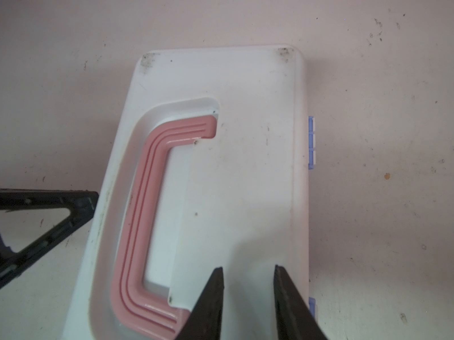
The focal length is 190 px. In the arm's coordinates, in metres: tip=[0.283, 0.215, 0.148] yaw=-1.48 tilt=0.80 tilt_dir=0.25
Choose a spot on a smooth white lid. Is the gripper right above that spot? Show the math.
Smooth white lid: at (234, 176)
Where the gripper would land: (245, 275)
Gap right in the picture ≈ -0.006 m
Gap up in the picture ≈ 0.051 m
Picture right, in the arm's axes = (cos(yaw), sin(yaw)) = (cos(-1.48), sin(-1.48)) = (0.091, -0.996)
Picture up, in the arm's axes = (-sin(yaw), cos(yaw)) = (0.996, 0.091)
Move = gap right · picture right + gap up · picture up = -0.006 · (0.091, -0.996) + 0.051 · (0.996, 0.091) = (0.050, 0.011) m
Target = tip + move = (0.283, 0.215) + (0.050, 0.011) = (0.333, 0.226) m
Length of the move = √(0.050² + 0.011²) = 0.051 m
Lined up (within 0.02 m)? 0.051 ≥ 0.02, so no
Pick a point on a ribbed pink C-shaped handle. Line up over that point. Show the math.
Ribbed pink C-shaped handle: at (137, 212)
Where the gripper would land: (245, 275)
Gap right in the picture ≈ -0.071 m
Gap up in the picture ≈ 0.033 m
Picture right, in the arm's axes = (cos(yaw), sin(yaw)) = (cos(-1.48), sin(-1.48)) = (0.091, -0.996)
Picture up, in the arm's axes = (-sin(yaw), cos(yaw)) = (0.996, 0.091)
Move = gap right · picture right + gap up · picture up = -0.071 · (0.091, -0.996) + 0.033 · (0.996, 0.091) = (0.026, 0.074) m
Target = tip + move = (0.283, 0.215) + (0.026, 0.074) = (0.309, 0.289) m
Length of the move = √(0.026² + 0.074²) = 0.078 m
Already lined up (within 0.02 m)? 0.078 ≥ 0.02, so no
